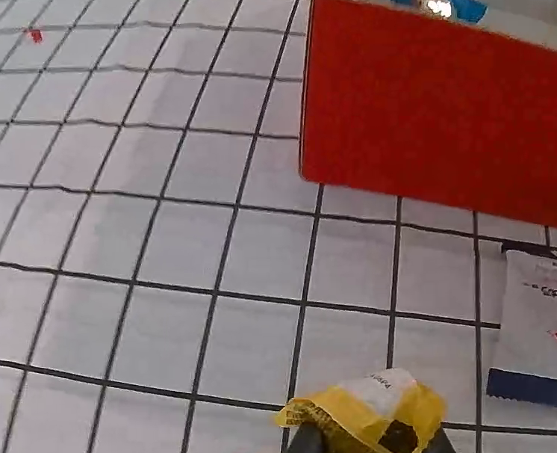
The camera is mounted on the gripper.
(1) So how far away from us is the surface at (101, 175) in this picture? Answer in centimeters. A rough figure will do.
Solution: Approx. 28 centimeters
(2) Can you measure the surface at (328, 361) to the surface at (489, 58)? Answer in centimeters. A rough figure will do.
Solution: Approx. 13 centimeters
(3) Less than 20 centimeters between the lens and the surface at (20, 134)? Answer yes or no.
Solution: No
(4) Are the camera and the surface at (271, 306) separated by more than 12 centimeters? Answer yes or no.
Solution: Yes
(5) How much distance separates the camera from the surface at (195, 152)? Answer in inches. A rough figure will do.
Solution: Approx. 11 inches
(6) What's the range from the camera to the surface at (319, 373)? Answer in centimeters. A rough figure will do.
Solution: Approx. 22 centimeters
